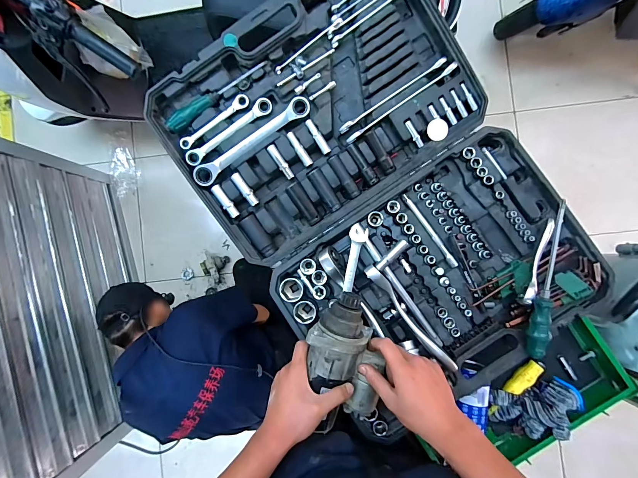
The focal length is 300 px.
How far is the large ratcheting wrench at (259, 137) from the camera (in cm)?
51.4
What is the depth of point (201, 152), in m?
0.506
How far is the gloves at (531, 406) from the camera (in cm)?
55.9
